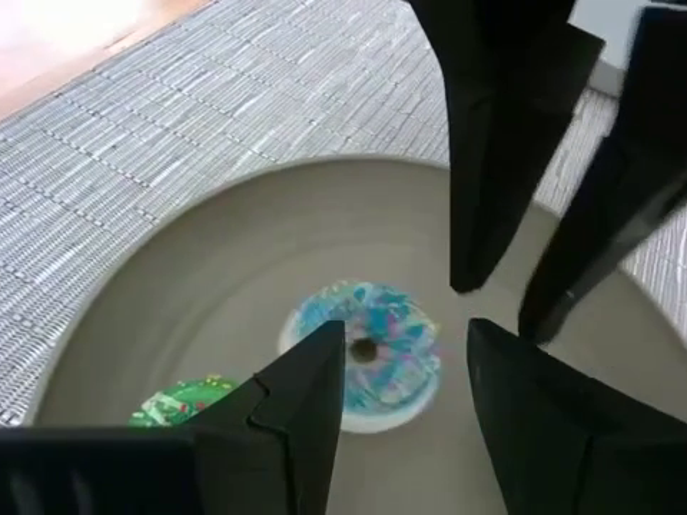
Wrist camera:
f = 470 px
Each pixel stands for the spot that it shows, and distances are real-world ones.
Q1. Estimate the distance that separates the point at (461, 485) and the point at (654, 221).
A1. Estimated: 9.5 cm.

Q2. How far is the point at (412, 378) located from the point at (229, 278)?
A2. My estimate is 7.2 cm.

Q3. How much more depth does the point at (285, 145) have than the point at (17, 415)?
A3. About 8.0 cm.

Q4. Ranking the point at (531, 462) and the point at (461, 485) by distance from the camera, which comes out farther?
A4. The point at (461, 485), by depth.

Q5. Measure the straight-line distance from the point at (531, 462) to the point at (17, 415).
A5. They're about 14.3 cm apart.

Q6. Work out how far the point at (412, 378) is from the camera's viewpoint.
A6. Looks like 14.0 cm.

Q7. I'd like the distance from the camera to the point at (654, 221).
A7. The point at (654, 221) sits about 8.7 cm away.

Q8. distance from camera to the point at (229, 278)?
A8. It's about 16.5 cm away.

